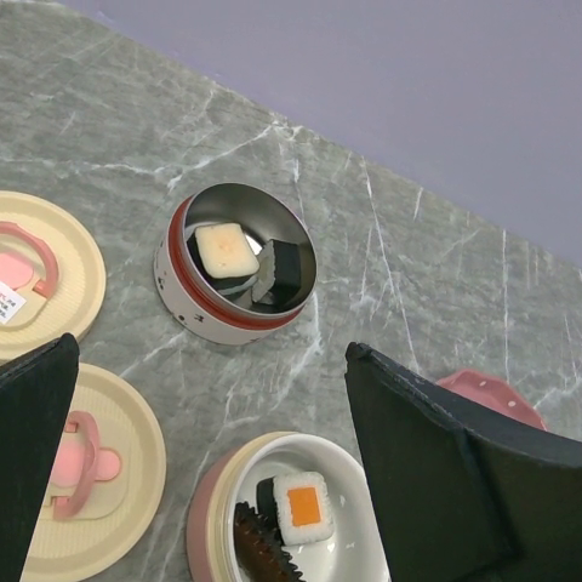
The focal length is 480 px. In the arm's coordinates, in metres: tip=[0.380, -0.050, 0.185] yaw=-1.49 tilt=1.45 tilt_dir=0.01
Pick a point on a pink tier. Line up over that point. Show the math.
Pink tier: pixel (206, 521)
Where the gripper would land: (102, 443)
Error right in the image ≈ 0.061 m
Error up in the image ≈ -0.035 m
Image right, in the arm's axes = (cos(yaw), sin(yaw)) = (cos(-1.49), sin(-1.49)) = (0.081, -0.997)
Image up, in the arm's axes = (-sin(yaw), cos(yaw)) = (0.997, 0.081)
Move = error right · image right + error up · image up = 0.061 · (0.081, -0.997) + (-0.035) · (0.997, 0.081) = (-0.030, -0.064) m
New position = tip + move = (0.380, -0.050) + (-0.030, -0.064) = (0.350, -0.114) m
Length of the move = √((-0.030)² + (-0.064)²) = 0.071 m
Lined up to begin with (within 0.02 m)? 0.071 ≥ 0.02, so no
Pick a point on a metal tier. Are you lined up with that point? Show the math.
Metal tier: pixel (230, 273)
Where the gripper would land: (102, 443)
Error right in the image ≈ 0.063 m
Error up in the image ≈ 0.114 m
Image right, in the arm's axes = (cos(yaw), sin(yaw)) = (cos(-1.49), sin(-1.49)) = (0.081, -0.997)
Image up, in the arm's axes = (-sin(yaw), cos(yaw)) = (0.997, 0.081)
Move = error right · image right + error up · image up = 0.063 · (0.081, -0.997) + 0.114 · (0.997, 0.081) = (0.119, -0.054) m
New position = tip + move = (0.380, -0.050) + (0.119, -0.054) = (0.499, -0.104) m
Length of the move = √(0.119² + (-0.054)²) = 0.131 m
Lined up (within 0.02 m)? 0.131 ≥ 0.02, so no
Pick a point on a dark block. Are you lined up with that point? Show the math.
Dark block: pixel (281, 269)
Where the gripper would land: (102, 443)
Error right in the image ≈ 0.108 m
Error up in the image ≈ 0.135 m
Image right, in the arm's axes = (cos(yaw), sin(yaw)) = (cos(-1.49), sin(-1.49)) = (0.081, -0.997)
Image up, in the arm's axes = (-sin(yaw), cos(yaw)) = (0.997, 0.081)
Move = error right · image right + error up · image up = 0.108 · (0.081, -0.997) + 0.135 · (0.997, 0.081) = (0.143, -0.097) m
New position = tip + move = (0.380, -0.050) + (0.143, -0.097) = (0.523, -0.147) m
Length of the move = √(0.143² + (-0.097)²) = 0.173 m
Lined up (within 0.02 m)? 0.173 ≥ 0.02, so no
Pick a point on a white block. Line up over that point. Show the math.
White block: pixel (224, 249)
Where the gripper would land: (102, 443)
Error right in the image ≈ 0.058 m
Error up in the image ≈ 0.131 m
Image right, in the arm's axes = (cos(yaw), sin(yaw)) = (cos(-1.49), sin(-1.49)) = (0.081, -0.997)
Image up, in the arm's axes = (-sin(yaw), cos(yaw)) = (0.997, 0.081)
Move = error right · image right + error up · image up = 0.058 · (0.081, -0.997) + 0.131 · (0.997, 0.081) = (0.135, -0.047) m
New position = tip + move = (0.380, -0.050) + (0.135, -0.047) = (0.515, -0.097) m
Length of the move = √(0.135² + (-0.047)²) = 0.143 m
Lined up to begin with (within 0.02 m)? 0.143 ≥ 0.02, so no
